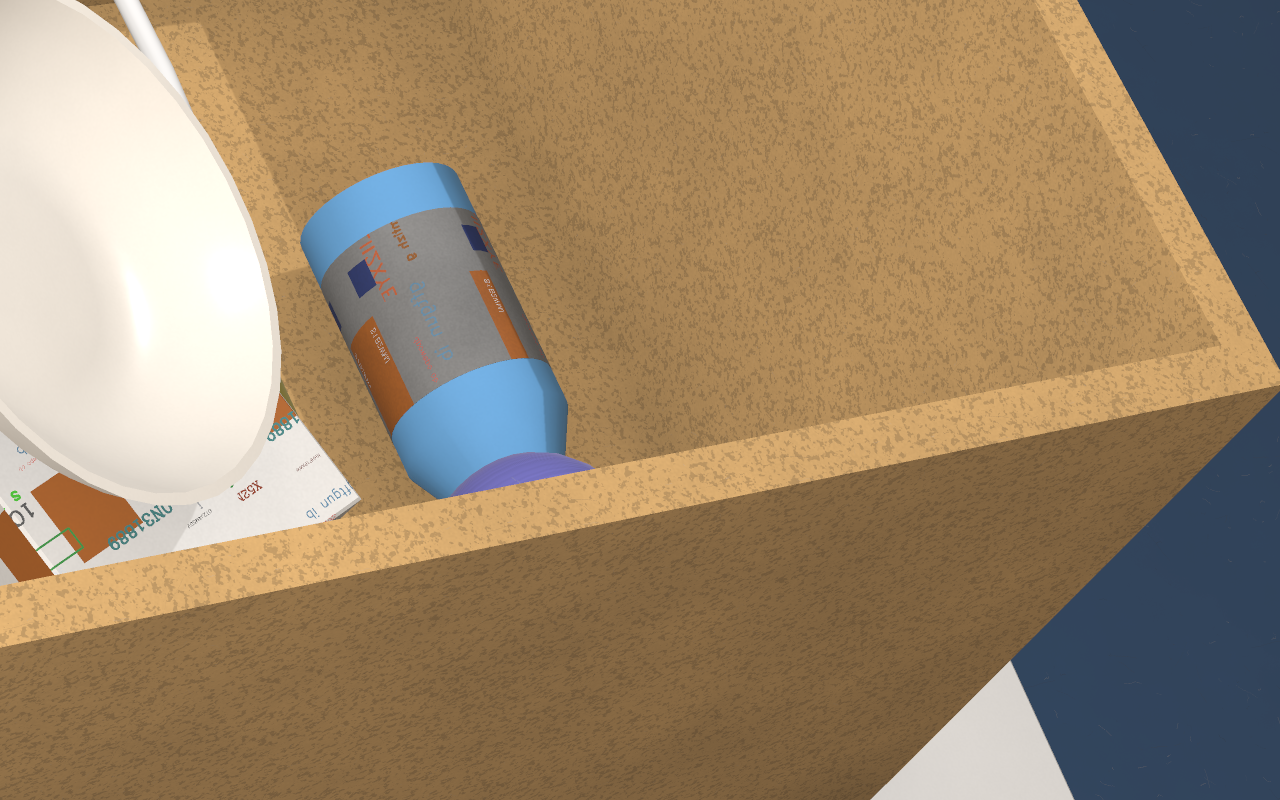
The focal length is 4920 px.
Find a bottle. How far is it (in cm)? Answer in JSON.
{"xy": [434, 325], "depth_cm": 132.7}
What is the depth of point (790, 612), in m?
1.19
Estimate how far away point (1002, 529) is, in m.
1.21
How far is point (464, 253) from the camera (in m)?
1.34
